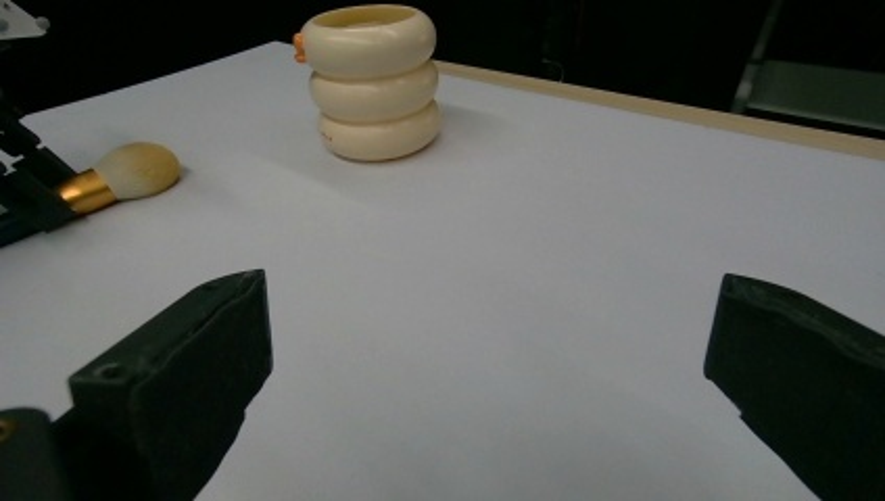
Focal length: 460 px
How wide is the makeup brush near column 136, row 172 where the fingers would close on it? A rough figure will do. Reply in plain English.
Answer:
Roughly 4 cm.
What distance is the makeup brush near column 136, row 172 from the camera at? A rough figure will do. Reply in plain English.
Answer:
Roughly 34 cm from the viewpoint.
